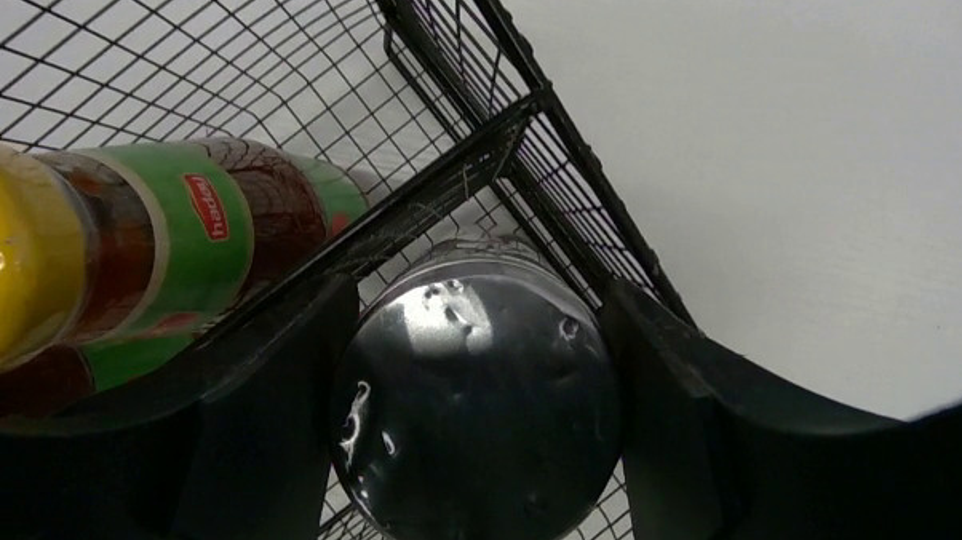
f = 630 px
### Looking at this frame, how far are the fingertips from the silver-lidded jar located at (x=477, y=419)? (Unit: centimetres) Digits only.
4.8

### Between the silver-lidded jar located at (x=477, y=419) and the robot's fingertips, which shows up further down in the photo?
the silver-lidded jar located at (x=477, y=419)

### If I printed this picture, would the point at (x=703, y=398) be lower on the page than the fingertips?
yes

